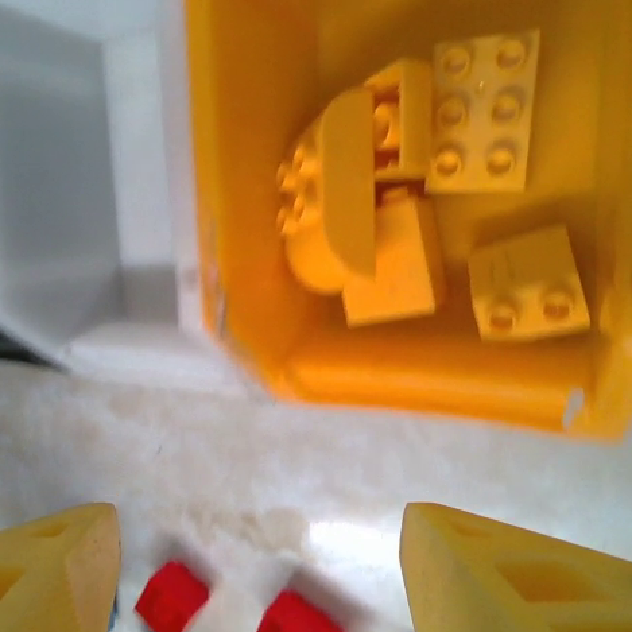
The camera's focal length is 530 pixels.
Query: If the yellow brick @ (527, 289) were knocked straight sideways toward the closer of the photo's left and right edges, which edge would it head for, left or right?
Result: right
Query: Which side of the red lego @ (173, 596), left or right, should a spoon go if it must sit between the red lego @ (173, 596) and the yellow brick @ (527, 289) in the picture?
Result: right
Query: Sorting items by how far they are from the camera, farthest first, does the red lego @ (173, 596) come after the yellow brick @ (527, 289)?
Result: no
Query: Suppose the red lego @ (173, 596) and the yellow brick @ (527, 289) were aligned directly in front of the lens, one behind the other. Which would be hidden, the red lego @ (173, 596) or the yellow brick @ (527, 289)?
Result: the red lego
